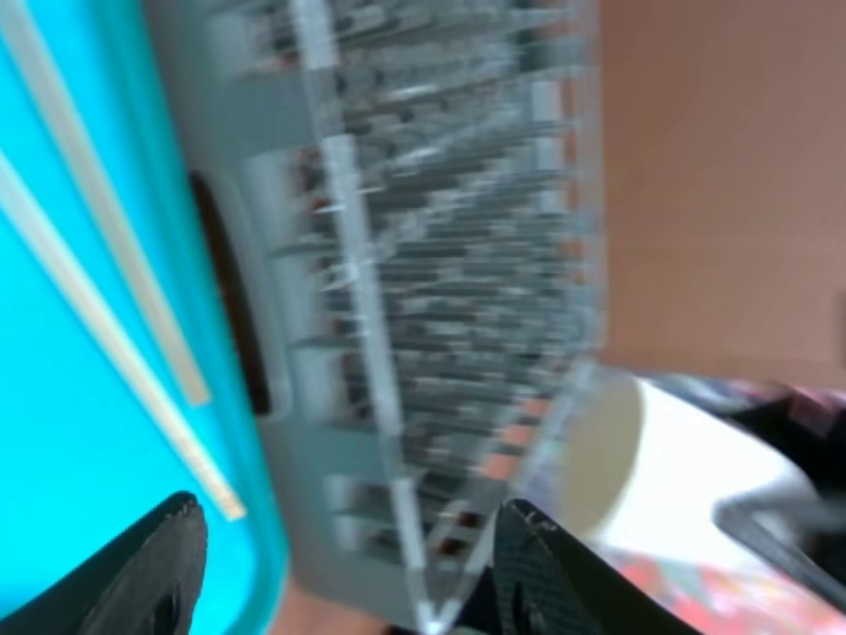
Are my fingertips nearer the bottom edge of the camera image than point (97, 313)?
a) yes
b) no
a
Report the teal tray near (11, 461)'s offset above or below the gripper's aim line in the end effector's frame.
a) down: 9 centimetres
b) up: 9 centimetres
a
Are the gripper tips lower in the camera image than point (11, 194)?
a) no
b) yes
b
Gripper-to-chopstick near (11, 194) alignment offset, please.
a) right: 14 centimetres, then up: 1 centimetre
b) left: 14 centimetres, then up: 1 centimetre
b
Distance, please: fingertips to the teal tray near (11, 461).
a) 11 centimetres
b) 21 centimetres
b
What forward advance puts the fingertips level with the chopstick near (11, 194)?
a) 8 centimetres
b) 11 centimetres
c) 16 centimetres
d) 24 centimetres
c
